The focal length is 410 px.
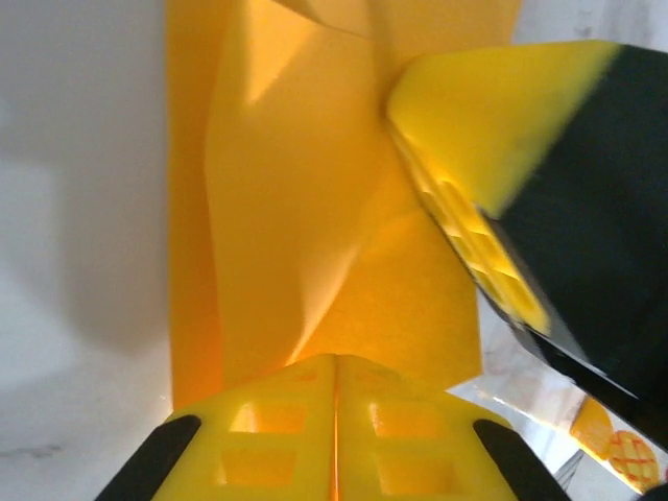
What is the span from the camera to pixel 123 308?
0.073 metres

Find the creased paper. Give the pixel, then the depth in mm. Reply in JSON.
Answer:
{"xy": [303, 209], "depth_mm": 89}

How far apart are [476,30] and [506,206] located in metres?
0.062

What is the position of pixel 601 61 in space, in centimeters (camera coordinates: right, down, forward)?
(4.5, -3.1, 6.7)

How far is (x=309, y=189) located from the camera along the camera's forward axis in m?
0.088

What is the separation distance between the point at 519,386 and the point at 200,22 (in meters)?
0.259

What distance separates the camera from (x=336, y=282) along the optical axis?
0.346ft

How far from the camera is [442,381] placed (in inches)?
5.19

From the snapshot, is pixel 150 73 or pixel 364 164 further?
pixel 364 164

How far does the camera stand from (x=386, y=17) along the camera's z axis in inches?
3.41

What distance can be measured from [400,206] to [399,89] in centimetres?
3.1

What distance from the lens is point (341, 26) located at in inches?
3.17

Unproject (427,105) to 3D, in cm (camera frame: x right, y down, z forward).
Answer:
(2.0, -3.0, 8.5)

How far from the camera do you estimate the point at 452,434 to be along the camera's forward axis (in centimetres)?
6.0

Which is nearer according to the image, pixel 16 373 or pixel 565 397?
pixel 16 373

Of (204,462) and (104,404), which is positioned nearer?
(204,462)

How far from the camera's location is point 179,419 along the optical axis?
6.4 centimetres

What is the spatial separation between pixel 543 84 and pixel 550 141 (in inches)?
0.42
